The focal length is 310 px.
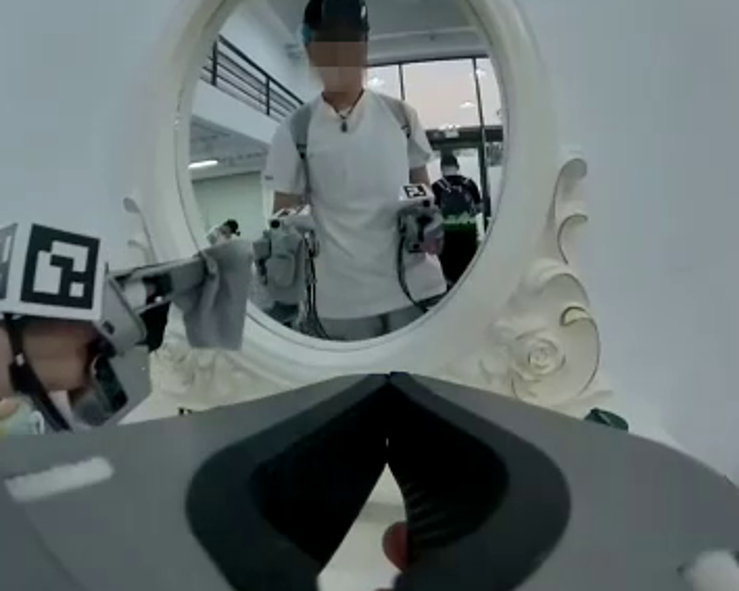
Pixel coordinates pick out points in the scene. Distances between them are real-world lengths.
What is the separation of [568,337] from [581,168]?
20.1 centimetres

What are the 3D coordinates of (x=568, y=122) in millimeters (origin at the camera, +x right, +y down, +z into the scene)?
(223, -185, 275)

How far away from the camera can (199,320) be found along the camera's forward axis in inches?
12.13

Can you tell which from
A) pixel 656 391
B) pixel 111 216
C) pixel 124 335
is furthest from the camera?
pixel 111 216

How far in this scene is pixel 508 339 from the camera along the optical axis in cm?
35.7

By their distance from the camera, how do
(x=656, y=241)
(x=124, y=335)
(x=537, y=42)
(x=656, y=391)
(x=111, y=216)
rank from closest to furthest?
1. (x=124, y=335)
2. (x=537, y=42)
3. (x=656, y=241)
4. (x=656, y=391)
5. (x=111, y=216)

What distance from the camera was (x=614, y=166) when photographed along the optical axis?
0.281 meters

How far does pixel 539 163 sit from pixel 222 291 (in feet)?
1.183

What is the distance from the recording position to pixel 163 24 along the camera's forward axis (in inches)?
12.24

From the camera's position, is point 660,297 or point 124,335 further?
point 660,297

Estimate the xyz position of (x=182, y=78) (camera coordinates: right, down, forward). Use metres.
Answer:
(-0.282, -0.299, 0.355)

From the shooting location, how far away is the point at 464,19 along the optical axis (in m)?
0.285

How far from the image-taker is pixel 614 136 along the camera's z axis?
271 millimetres

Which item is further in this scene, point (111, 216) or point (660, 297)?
point (111, 216)

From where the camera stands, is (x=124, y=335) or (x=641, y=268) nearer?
(x=124, y=335)

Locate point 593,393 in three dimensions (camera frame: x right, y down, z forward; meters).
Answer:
(0.285, 0.140, 0.358)

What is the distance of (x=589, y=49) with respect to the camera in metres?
0.242

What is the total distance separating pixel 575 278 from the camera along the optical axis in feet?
1.058

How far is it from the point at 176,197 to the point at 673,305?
0.696 m

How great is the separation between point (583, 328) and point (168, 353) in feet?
1.836

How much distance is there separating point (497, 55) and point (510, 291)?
0.907 feet

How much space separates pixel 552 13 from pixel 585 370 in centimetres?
43.9

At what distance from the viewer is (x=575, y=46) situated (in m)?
0.244
